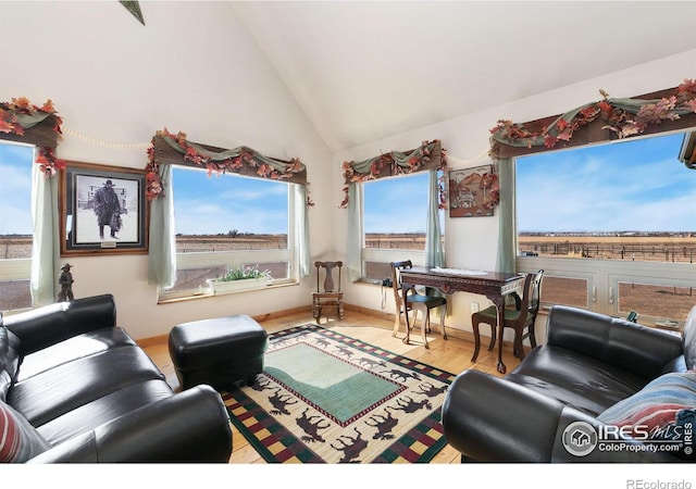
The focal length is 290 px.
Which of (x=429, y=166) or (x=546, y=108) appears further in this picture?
(x=429, y=166)

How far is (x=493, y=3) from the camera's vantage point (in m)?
2.48

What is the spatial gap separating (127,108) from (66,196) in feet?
3.52

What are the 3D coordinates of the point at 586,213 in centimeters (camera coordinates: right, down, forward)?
(226, -29, 279)

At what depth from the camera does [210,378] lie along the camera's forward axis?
7.18ft

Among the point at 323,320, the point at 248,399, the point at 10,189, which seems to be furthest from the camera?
the point at 323,320

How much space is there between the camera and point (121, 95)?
3039mm

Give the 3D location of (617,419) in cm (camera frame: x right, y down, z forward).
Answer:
(82, 53, 90)

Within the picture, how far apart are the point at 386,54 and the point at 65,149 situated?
3.33m

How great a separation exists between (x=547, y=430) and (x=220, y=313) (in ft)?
12.0

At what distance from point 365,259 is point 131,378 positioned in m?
3.42

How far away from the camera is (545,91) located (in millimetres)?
2881

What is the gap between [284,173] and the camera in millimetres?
4203

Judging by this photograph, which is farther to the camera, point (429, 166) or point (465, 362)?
point (429, 166)

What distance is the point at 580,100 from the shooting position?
8.83ft

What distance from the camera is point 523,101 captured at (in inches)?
118

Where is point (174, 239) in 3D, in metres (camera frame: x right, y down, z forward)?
(-1.99, -0.06, 3.38)

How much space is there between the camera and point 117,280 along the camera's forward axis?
307cm

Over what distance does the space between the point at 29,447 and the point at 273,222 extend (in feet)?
12.2

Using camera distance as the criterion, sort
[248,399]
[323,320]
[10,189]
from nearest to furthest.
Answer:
[248,399] < [10,189] < [323,320]

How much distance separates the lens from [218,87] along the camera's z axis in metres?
3.69

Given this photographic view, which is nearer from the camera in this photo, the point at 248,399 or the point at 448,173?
the point at 248,399

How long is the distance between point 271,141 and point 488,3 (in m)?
2.89
